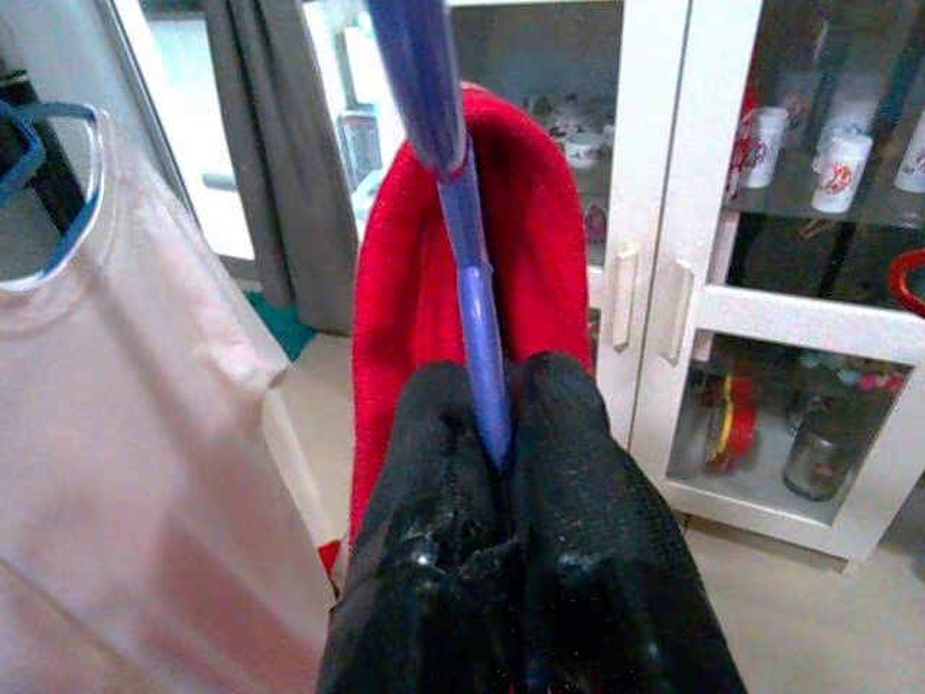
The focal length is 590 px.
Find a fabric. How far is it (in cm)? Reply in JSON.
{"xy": [270, 93], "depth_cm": 103.4}
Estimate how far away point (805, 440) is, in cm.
78.0
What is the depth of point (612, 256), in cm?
68.1
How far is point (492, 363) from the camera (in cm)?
7.9
